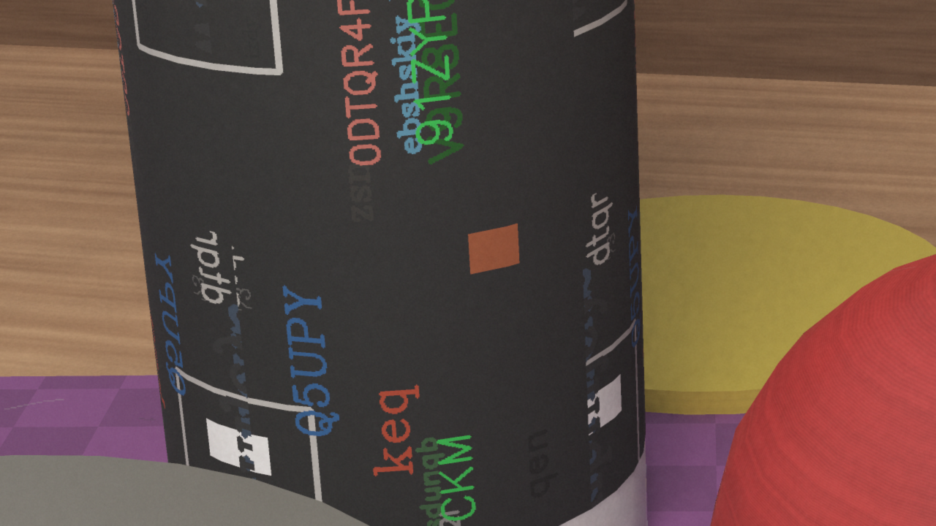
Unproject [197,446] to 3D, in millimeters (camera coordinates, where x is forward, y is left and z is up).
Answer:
(280, 35, -24)

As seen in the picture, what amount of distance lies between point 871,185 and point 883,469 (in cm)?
24.0

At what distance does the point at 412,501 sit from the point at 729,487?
63mm

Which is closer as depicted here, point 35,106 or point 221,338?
point 221,338

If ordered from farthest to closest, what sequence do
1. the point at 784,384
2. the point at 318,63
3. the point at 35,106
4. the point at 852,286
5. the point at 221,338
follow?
the point at 35,106, the point at 852,286, the point at 221,338, the point at 318,63, the point at 784,384

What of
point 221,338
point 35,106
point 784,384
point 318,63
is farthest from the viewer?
point 35,106

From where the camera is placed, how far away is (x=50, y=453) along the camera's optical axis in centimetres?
33.9

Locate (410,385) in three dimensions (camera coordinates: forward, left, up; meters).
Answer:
(0.263, 0.007, -0.015)

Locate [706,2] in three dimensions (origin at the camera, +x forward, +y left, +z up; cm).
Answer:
(56.5, -6.3, 6.8)

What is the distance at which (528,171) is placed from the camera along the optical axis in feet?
0.849

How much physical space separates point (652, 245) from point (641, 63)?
0.619 ft

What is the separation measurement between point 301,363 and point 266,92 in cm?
3.5

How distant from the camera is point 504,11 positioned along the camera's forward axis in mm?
250

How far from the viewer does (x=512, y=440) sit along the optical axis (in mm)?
270

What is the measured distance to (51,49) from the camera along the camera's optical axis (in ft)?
1.817

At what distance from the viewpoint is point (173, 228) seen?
269 mm

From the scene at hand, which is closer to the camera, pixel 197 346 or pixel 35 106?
pixel 197 346

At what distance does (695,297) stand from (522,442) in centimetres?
10.7

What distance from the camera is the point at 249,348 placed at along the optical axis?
0.874 ft

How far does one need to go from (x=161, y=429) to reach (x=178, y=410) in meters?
0.063

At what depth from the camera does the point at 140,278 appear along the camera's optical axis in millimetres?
406

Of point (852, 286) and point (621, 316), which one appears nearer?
point (621, 316)

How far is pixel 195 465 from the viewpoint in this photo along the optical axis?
0.926 ft
